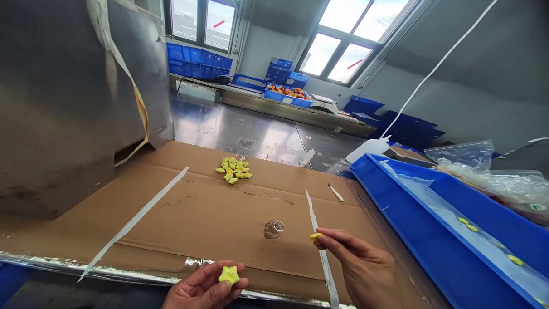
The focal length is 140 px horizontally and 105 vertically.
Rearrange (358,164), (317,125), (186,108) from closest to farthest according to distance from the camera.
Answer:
(358,164)
(186,108)
(317,125)

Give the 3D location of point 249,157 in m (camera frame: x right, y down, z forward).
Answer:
(-0.095, 0.014, 0.527)

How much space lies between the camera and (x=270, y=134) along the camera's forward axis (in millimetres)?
791

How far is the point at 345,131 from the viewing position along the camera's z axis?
58.35 inches

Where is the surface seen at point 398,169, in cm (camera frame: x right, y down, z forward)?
(53.1, 8.7, 71.1)

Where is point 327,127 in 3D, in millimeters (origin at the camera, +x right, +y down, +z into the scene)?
(493, -338, 1465)

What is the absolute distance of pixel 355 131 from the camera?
59.88 inches

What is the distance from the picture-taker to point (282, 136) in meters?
0.813

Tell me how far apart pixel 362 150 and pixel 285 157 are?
0.394 meters

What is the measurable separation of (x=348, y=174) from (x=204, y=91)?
3.943 ft

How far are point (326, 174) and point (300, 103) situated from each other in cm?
82.7

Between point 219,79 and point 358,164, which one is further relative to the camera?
point 219,79

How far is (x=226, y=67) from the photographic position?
125.7cm

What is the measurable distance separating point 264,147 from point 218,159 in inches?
9.37

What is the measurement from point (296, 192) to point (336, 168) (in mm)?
334

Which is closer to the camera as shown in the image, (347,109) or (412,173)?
(412,173)

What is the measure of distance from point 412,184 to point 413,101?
326.2 cm

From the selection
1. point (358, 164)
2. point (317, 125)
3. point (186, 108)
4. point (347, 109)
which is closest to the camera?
point (358, 164)

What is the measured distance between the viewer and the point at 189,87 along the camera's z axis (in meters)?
1.022

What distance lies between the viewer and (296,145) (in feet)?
2.490

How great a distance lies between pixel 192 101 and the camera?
3.635ft

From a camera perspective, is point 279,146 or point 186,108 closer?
point 279,146

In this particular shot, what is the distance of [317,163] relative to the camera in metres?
0.662
